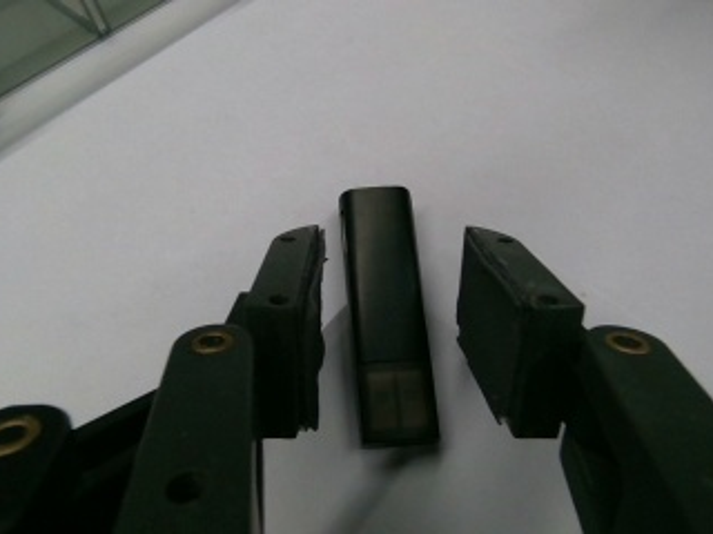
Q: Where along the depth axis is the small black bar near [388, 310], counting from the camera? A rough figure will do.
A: 4 inches
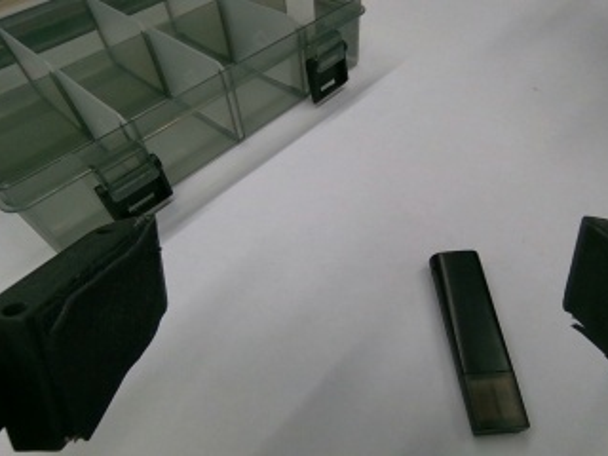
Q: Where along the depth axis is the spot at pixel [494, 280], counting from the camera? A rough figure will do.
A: 6 inches
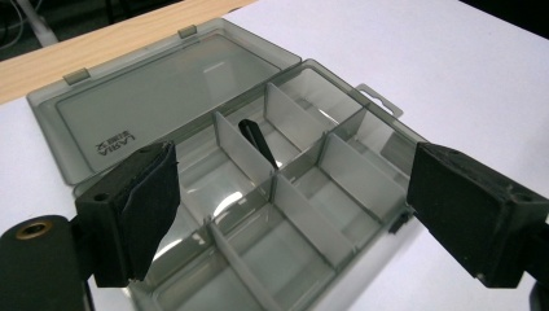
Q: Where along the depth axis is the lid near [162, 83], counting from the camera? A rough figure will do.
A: 10 inches
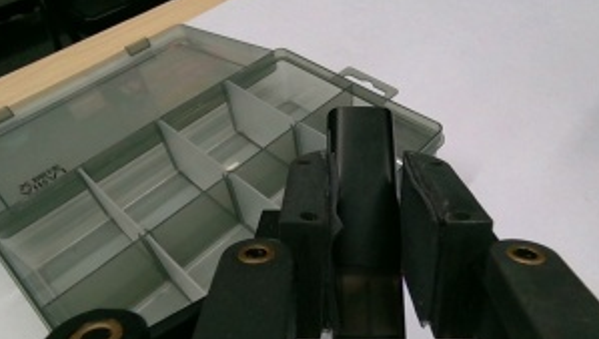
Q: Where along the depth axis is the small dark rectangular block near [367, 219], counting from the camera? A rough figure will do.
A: 4 inches
